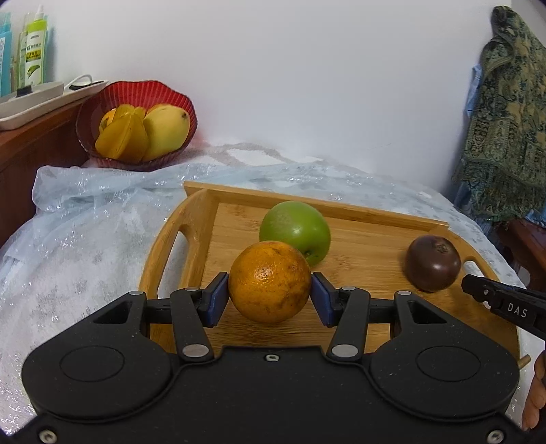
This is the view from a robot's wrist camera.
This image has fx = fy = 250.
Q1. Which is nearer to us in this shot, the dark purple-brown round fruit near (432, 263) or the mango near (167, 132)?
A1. the dark purple-brown round fruit

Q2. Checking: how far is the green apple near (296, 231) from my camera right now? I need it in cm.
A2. 19.7 centimetres

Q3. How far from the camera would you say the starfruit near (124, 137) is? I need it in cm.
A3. 30.0 centimetres

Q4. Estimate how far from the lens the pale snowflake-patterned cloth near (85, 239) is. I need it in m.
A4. 0.213 metres

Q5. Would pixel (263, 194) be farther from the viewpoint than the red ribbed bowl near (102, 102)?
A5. no

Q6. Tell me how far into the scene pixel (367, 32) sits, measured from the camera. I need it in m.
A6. 0.432 metres

